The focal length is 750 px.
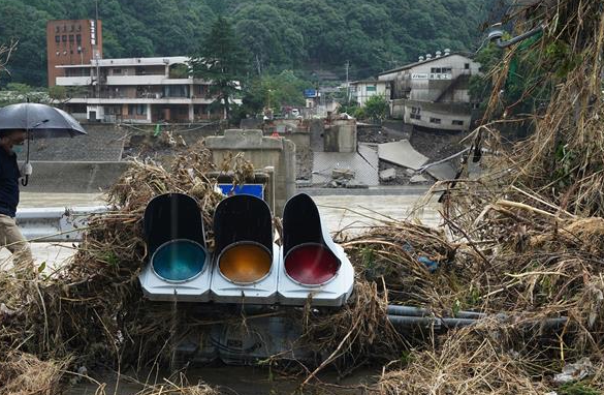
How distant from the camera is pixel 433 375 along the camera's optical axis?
13.2ft

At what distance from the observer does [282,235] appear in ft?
16.2

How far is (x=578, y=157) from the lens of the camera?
6170mm

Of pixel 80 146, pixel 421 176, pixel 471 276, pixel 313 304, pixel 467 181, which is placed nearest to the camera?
pixel 313 304

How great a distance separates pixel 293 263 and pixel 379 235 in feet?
3.54

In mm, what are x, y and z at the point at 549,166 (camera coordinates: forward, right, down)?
(6355, 2057, -254)

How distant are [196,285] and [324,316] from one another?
83 centimetres

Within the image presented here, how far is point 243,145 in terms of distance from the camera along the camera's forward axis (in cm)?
1144

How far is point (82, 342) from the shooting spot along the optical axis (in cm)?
484

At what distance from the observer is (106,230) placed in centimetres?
483

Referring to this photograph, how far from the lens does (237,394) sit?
4.37 metres

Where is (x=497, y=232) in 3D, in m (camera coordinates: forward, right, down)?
(5.68, 1.45, 0.26)

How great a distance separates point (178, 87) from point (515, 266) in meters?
76.2

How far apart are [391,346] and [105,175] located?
118ft

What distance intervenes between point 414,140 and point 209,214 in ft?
190

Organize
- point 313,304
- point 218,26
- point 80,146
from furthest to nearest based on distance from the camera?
point 218,26, point 80,146, point 313,304

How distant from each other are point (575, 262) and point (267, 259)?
6.27ft

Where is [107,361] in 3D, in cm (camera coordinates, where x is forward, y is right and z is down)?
(482, -125, 106)

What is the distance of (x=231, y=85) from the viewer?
2913 inches

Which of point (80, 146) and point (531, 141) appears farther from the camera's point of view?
point (80, 146)

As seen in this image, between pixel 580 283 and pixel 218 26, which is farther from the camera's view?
pixel 218 26

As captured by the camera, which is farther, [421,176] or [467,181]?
[421,176]

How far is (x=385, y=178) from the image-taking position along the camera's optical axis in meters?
46.1
